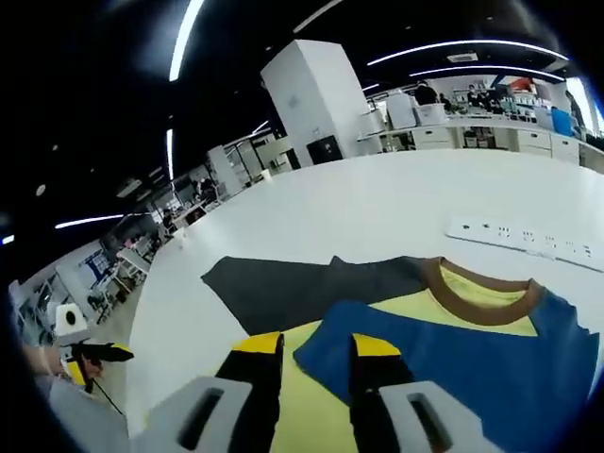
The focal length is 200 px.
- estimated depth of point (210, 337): 0.231 metres.
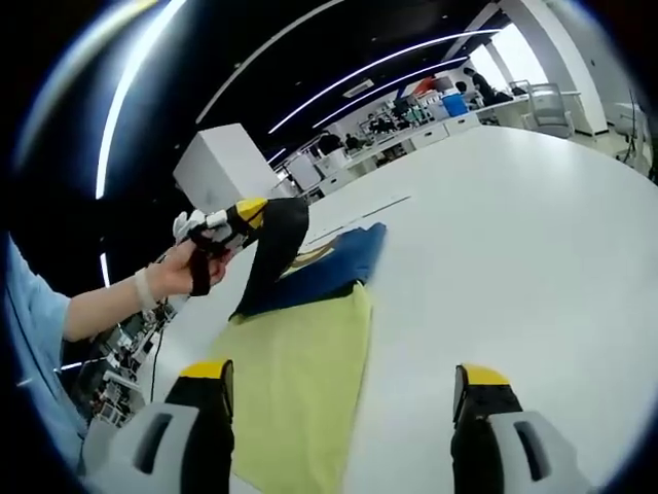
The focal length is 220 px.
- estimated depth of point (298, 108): 3.908 metres.
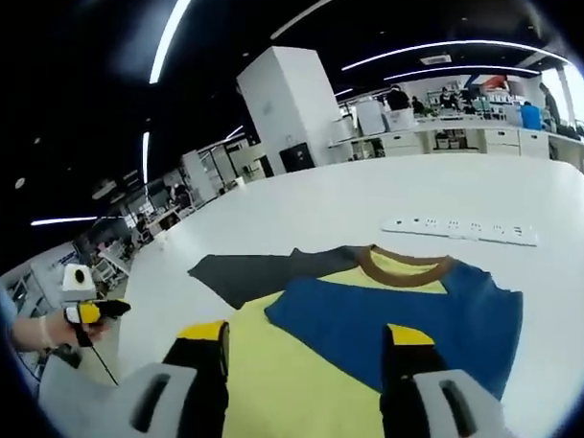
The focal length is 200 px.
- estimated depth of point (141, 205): 4.786 metres.
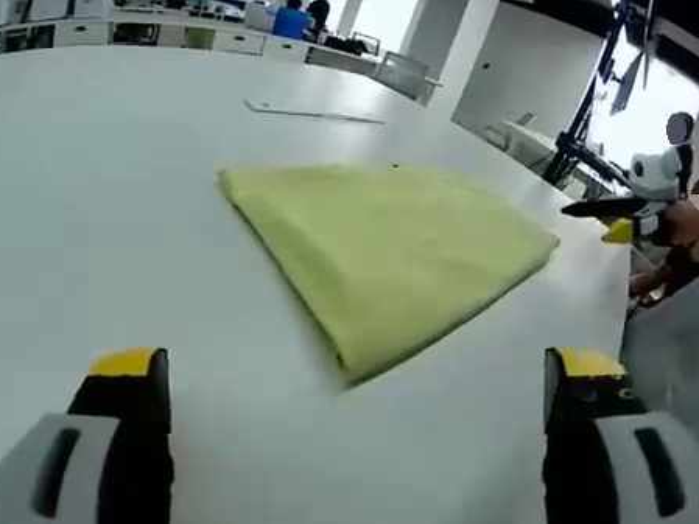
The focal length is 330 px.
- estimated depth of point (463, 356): 0.208 metres.
